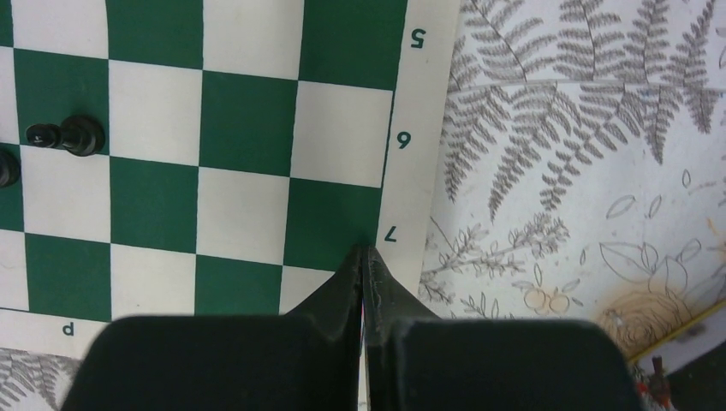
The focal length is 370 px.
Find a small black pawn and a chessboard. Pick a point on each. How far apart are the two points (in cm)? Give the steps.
Small black pawn: at (79, 133), depth: about 14.0 cm
Chessboard: at (263, 102), depth: about 14.1 cm
Gap across the image: about 7.1 cm
Depth gap = 14.1 - 14.0 = 0.1 cm
Distance = sqrt(gap across the image^2 + depth gap^2) = sqrt(7.1^2 + 0.1^2) = 7.1 cm
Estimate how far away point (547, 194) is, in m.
0.145
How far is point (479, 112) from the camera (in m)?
0.140
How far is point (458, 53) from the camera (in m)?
0.136
